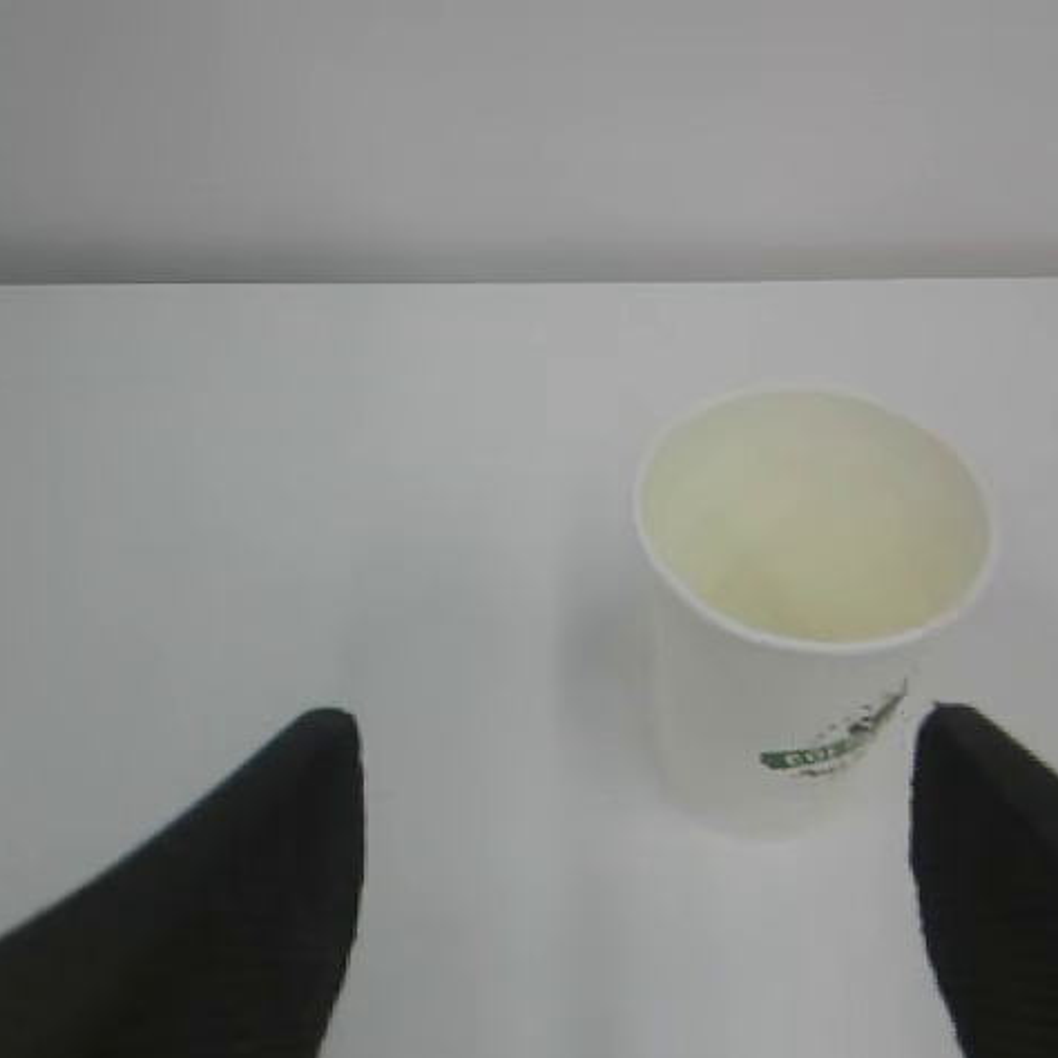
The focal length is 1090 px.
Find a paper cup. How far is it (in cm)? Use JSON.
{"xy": [820, 536], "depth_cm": 31.7}
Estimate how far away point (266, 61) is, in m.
0.46
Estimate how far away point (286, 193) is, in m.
0.51
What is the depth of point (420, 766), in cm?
34.0
